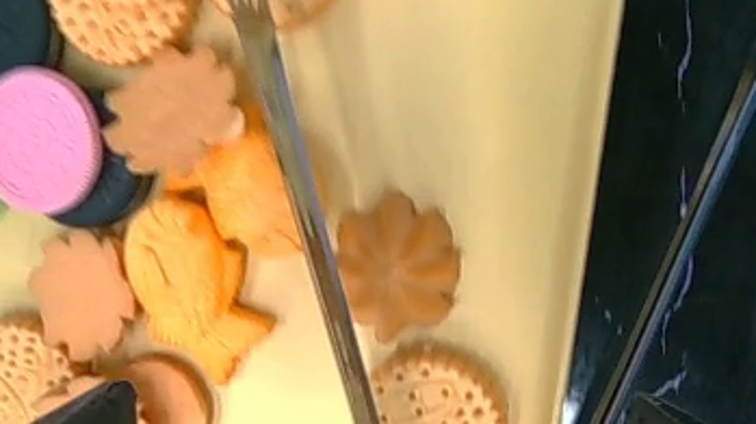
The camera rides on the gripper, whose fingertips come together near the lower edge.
Operator: How far are the gripper fingertips from the yellow tray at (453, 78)?
Robot: 13.7 cm
